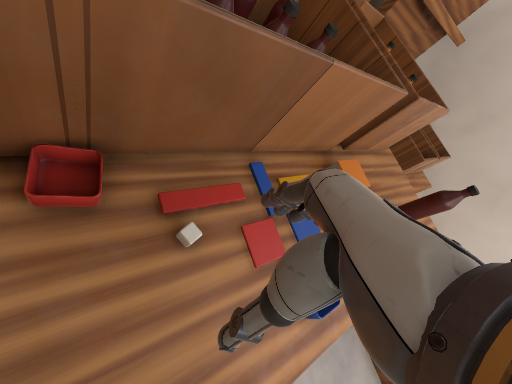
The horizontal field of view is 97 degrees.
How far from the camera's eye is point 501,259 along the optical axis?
5.483ft

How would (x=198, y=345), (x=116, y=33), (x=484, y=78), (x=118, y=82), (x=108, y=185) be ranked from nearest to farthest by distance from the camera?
1. (x=116, y=33)
2. (x=118, y=82)
3. (x=198, y=345)
4. (x=108, y=185)
5. (x=484, y=78)

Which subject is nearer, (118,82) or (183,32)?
(183,32)

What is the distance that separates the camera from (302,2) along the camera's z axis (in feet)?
2.663

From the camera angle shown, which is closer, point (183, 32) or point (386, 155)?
point (183, 32)

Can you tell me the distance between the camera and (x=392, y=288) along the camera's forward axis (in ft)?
0.217

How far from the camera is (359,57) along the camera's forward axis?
686mm

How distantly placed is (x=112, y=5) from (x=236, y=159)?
37.0 cm

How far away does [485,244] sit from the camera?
67.99 inches

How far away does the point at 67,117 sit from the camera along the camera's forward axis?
292 mm

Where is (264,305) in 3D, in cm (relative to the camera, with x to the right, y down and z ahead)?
(0.4, 5.8, 11.6)

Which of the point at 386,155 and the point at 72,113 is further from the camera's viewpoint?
the point at 386,155

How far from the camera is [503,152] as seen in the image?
159.7 centimetres

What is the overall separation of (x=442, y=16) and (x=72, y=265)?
1908 mm

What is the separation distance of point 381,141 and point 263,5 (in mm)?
691

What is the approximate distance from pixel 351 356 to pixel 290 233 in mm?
1475

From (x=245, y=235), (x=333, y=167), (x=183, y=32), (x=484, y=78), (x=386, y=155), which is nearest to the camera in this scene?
(x=183, y=32)

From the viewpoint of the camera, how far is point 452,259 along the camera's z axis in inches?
2.61

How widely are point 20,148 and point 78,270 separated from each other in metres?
0.186

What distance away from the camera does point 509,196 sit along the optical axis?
1601 mm

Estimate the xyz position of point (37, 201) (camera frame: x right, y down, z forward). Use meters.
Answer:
(-0.285, 0.012, 0.295)

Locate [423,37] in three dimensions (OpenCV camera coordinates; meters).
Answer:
(1.151, -1.062, 1.556)

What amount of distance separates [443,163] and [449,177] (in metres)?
0.122
